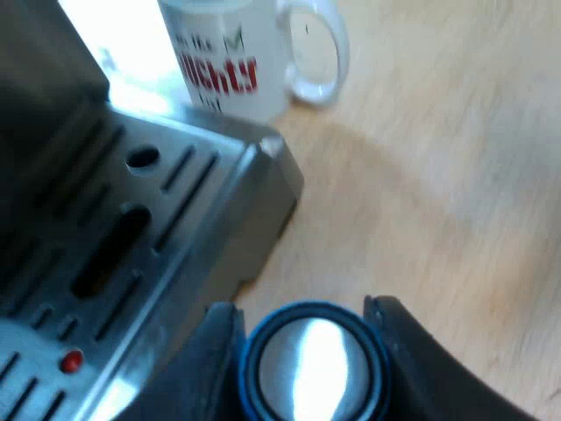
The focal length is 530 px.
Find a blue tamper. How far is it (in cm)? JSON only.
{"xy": [311, 368], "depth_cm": 8.9}
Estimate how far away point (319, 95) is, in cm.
37.0
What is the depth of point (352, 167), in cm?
35.2
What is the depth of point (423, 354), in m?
0.09
